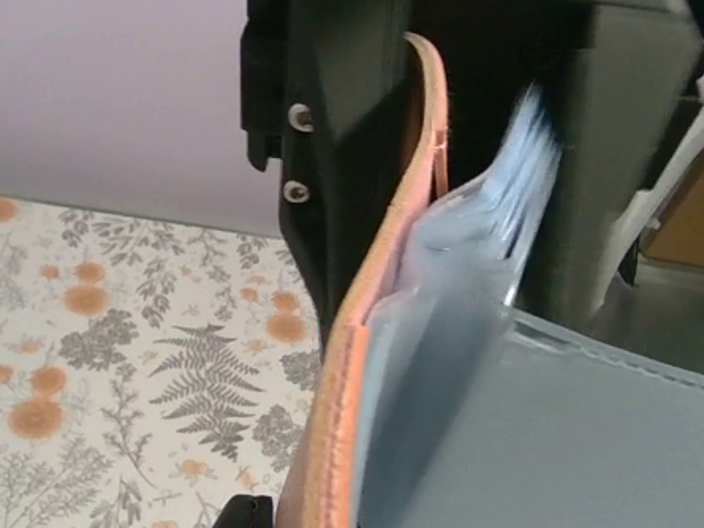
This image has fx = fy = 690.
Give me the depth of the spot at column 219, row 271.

I'd estimate 28.4 inches.

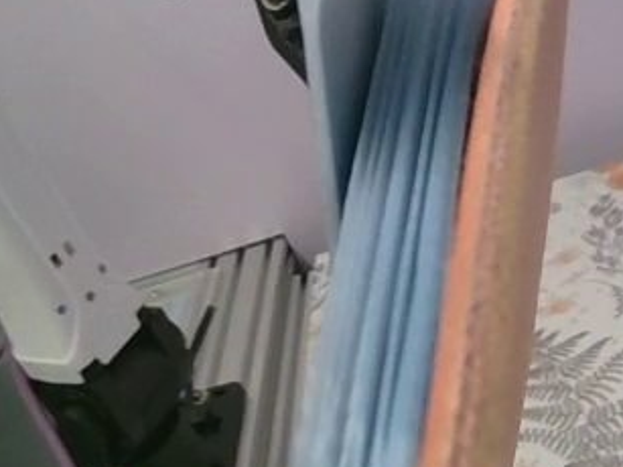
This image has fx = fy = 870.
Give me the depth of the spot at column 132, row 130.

I'd estimate 31.8 inches.

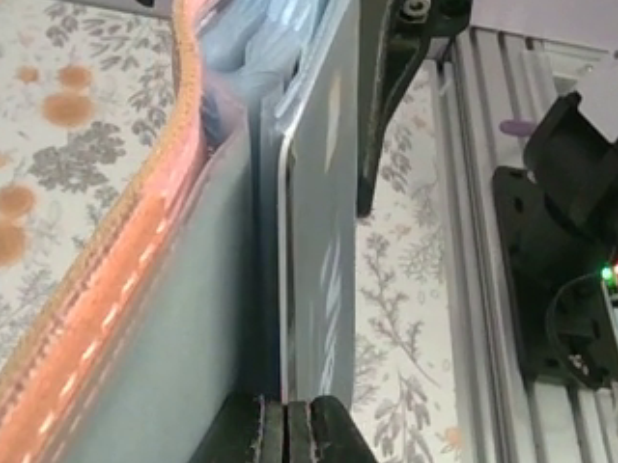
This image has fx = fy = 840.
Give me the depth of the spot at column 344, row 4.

I'd estimate 4.5 inches.

